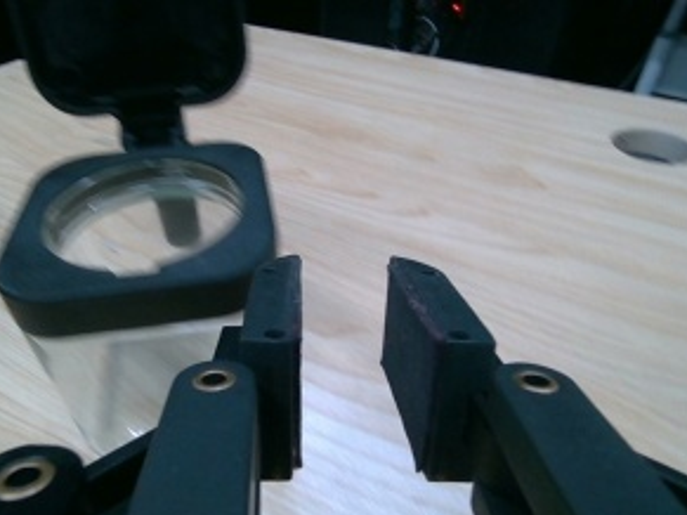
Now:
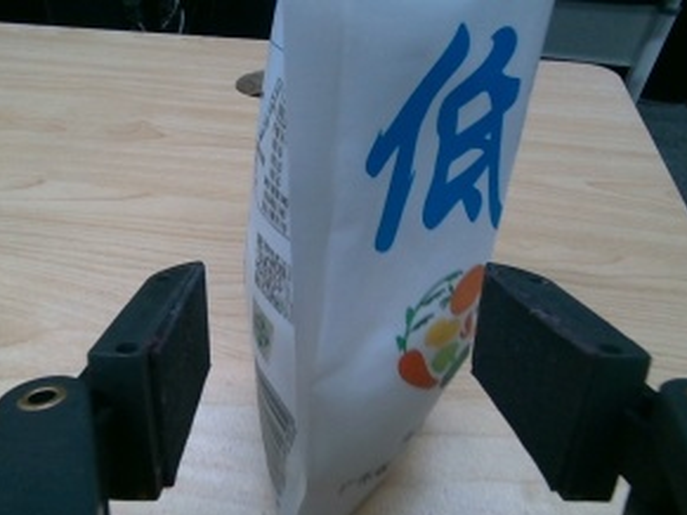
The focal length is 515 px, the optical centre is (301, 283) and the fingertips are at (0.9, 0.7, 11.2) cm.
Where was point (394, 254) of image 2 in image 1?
out of view
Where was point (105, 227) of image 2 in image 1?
[508, 280]
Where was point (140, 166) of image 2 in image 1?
[527, 217]
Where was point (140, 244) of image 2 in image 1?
[557, 311]
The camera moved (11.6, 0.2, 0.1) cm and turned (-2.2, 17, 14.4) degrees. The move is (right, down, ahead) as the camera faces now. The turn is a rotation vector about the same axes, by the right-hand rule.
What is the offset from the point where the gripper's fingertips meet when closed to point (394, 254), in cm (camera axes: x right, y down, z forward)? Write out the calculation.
Match in image 1: out of view, so can't triangulate
Depth ≈ 10.5 cm
Right of the camera = (x - centre x) * depth / focal length = (394 - 301) * 10.5 / 515 = 1.9 cm
Down from the camera = (y - centre y) * depth / focal length = (254 - 283) * 10.5 / 515 = -0.6 cm
Offset = (right, down, depth) - fingertips = (1.9, -0.6, 10.5) - (0.9, 0.7, 11.2) = (1.0, -1.3, -0.7) cm
Is that point where the fingertips would close? maybe
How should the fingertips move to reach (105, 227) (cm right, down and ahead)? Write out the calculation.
Match in image 1: (508, 280)
Lens distortion: small
Corrected for the turn = (508, 280) rotated by (2.2, -17, -14.4) degrees = (338, 231)
Shift in x = 338 - 105 = 233 px
Pixels from centre = 338 - 301 = 37 px
Depth = (focal length * move right - pixels from centre * move ahead) / shift = (515 * 11.6 - 37 * 0.1) / 233 = (5974 - 3.7) / 233 = 5970.3 / 233 = 25.6 cm
Right of the camera = (x - centre x) * depth / focal length = (105 - 301) * 25.6 / 515 = -9.7 cm
Down from the camera = (y - centre y) * depth / focal length = (227 - 283) * 25.6 / 515 = -2.8 cm
Offset = (right, down, depth) - fingertips = (-9.7, -2.8, 25.6) - (0.9, 0.7, 11.2) = (-10.6, -3.5, 14.4) cm
Is that point where the fingertips would close? no
